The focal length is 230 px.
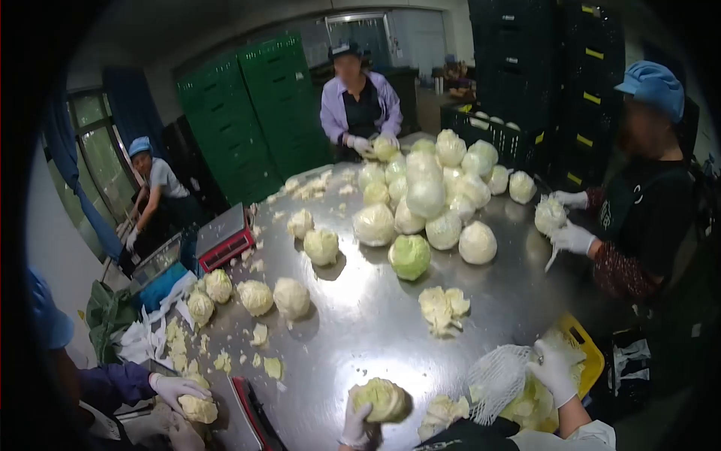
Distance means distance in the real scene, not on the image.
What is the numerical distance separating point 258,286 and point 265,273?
0.176m

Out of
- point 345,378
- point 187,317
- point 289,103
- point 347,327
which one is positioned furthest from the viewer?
point 289,103

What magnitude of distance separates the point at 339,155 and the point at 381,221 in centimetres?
88.4

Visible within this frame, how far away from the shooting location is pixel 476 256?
2.169 feet

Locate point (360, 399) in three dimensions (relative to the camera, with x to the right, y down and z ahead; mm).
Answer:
(-47, 336, 371)

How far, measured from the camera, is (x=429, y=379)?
1.616ft

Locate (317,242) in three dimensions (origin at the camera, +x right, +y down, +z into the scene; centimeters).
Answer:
(-22.1, 3.7, 74.0)

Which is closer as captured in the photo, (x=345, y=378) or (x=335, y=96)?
(x=345, y=378)

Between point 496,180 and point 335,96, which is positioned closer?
point 496,180

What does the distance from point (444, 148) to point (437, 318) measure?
0.703m

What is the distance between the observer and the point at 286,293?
0.603 metres

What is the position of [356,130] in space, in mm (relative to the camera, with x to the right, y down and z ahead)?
(-170, -608, 1304)

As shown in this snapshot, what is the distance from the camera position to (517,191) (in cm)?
87.8

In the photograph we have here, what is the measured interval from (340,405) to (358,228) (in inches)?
21.71

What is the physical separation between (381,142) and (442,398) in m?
1.250

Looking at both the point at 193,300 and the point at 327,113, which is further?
the point at 327,113

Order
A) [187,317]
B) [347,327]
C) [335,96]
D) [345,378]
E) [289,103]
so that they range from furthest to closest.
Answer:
1. [289,103]
2. [335,96]
3. [187,317]
4. [347,327]
5. [345,378]

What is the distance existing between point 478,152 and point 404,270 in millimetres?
611

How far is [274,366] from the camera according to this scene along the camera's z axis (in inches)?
22.20

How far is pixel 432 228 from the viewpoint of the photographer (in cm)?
72.3

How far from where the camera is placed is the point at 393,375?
1.677ft

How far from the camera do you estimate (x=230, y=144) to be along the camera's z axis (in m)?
2.063

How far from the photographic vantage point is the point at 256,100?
1888 millimetres
